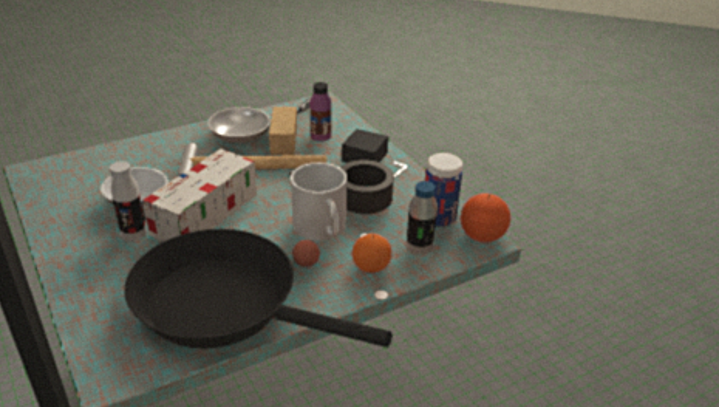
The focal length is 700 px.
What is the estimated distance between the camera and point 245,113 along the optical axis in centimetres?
147.1

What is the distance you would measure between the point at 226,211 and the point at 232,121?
33.1 cm

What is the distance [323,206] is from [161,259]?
0.26 metres

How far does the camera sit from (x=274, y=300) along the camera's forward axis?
102.4 cm

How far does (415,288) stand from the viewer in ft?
3.48

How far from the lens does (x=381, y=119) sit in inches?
114.38

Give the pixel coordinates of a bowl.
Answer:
(238, 124)

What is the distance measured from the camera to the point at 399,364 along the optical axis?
179.4 cm

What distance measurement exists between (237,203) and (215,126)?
0.934 feet

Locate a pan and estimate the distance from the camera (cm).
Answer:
(223, 291), 103.8 cm

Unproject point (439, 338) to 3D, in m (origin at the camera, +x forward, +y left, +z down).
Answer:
(1.876, -0.216, 0.364)

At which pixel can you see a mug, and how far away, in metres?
[319, 206], 1.115 metres

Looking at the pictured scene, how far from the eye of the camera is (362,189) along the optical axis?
1.20m

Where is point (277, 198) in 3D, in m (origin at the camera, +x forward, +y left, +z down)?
(1.252, 0.148, -0.008)

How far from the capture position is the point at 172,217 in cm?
109.2

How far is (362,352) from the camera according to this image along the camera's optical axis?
5.992 ft

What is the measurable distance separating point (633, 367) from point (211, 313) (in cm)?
125.8
